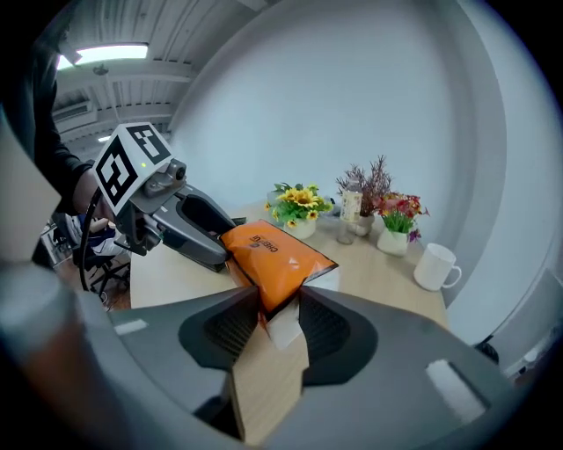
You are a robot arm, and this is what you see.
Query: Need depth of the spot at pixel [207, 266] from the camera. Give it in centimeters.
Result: 31.6 cm.
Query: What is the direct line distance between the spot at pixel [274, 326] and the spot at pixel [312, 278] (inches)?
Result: 2.3 in.
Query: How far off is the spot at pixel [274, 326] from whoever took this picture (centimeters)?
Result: 10.1 cm.
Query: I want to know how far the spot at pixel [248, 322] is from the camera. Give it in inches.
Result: 3.2 in.
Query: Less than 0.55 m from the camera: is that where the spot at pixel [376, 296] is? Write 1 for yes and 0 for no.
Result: 1
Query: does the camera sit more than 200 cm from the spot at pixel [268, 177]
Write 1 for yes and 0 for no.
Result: 0
